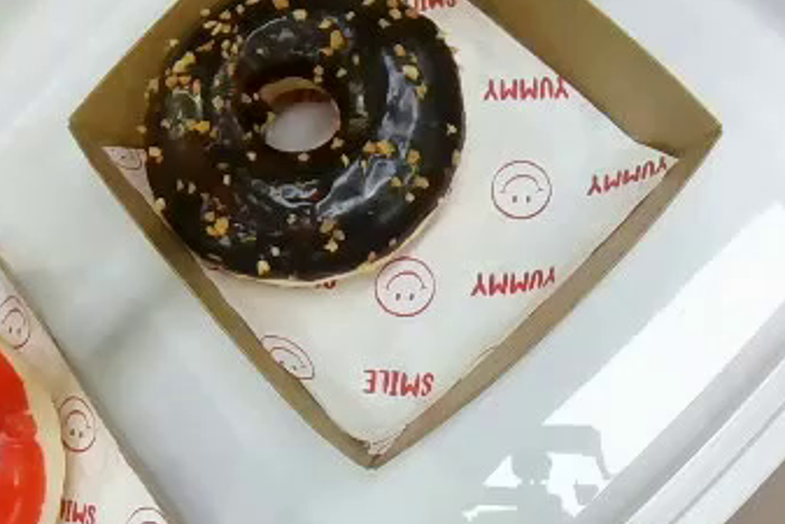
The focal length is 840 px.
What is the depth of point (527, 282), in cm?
23.7
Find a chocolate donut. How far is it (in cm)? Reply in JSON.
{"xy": [273, 215], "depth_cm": 22.6}
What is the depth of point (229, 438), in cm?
25.2
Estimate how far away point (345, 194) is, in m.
0.223
